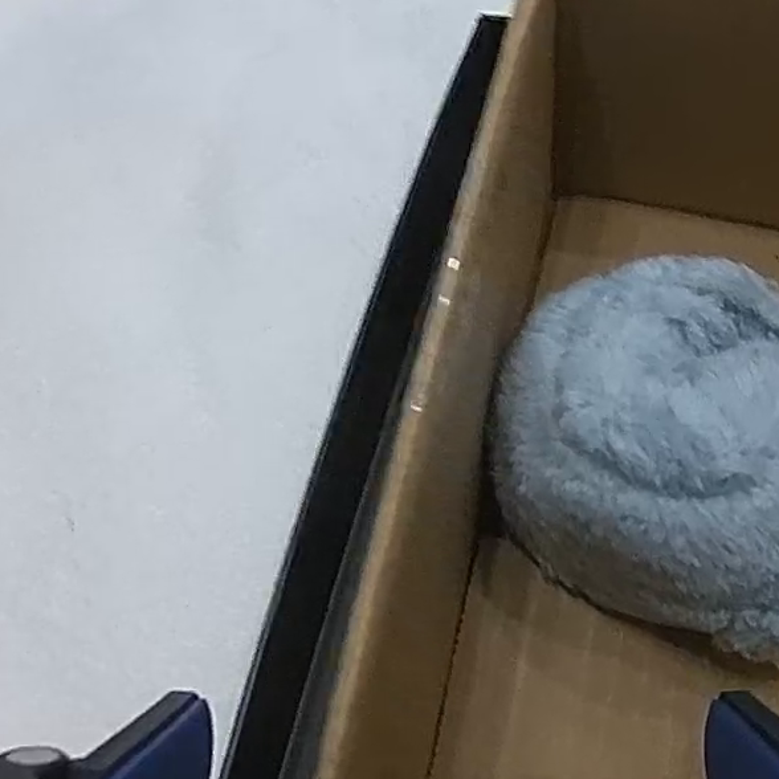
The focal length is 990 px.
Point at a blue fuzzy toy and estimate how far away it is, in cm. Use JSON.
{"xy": [684, 429], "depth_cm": 17.3}
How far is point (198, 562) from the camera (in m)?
0.25
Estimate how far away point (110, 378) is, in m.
0.28
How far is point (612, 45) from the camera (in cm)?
22.5
